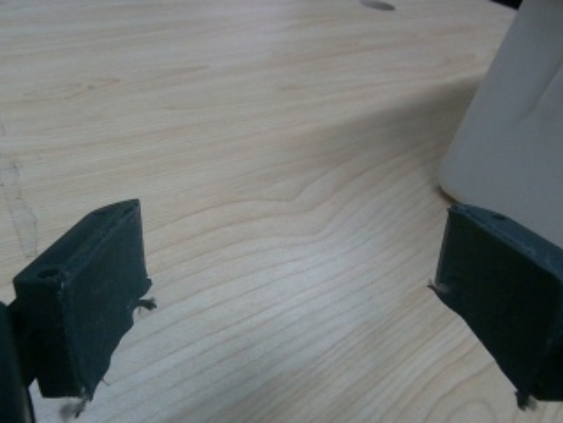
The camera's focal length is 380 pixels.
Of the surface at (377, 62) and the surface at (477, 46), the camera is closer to the surface at (377, 62).
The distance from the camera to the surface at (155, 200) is 7.3 inches.
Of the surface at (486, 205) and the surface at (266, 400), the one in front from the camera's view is the surface at (266, 400).
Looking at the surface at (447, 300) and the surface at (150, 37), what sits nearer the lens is the surface at (447, 300).
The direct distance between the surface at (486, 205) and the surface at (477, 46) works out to 13.1 inches.
